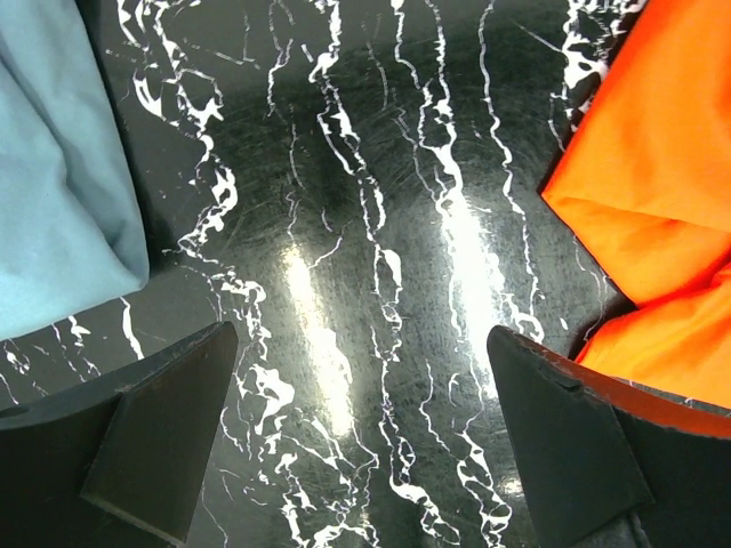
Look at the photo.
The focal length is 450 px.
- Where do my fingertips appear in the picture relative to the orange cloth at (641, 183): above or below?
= Below.
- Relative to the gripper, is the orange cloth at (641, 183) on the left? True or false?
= False.
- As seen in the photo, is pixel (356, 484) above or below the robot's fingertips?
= Below.
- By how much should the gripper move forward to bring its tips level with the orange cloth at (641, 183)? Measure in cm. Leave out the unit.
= 14
